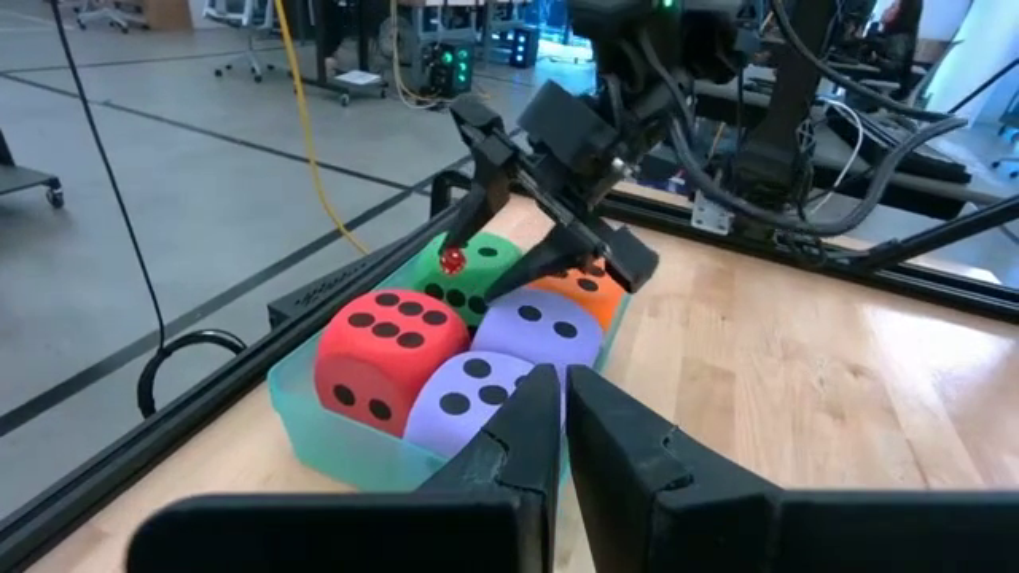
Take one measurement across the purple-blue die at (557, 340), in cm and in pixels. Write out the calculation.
Physical size ≈ 7.9 cm
Endpoints: (489, 310), (595, 358)
Size in pixels = √((595 - 489)² + (358 - 310)²) = 116 px
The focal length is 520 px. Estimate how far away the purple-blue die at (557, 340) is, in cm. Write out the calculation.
Distance from the camera = focal length × physical size / size in pixels = 520 × 7.9 / 116 = 35.4 cm
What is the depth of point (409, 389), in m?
0.301
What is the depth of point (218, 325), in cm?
170.3
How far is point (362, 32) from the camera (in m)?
4.399
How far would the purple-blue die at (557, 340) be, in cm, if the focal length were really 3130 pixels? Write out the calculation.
Distance from the camera = focal length × physical size / size in pixels = 3130 × 7.9 / 116 = 213.2 cm
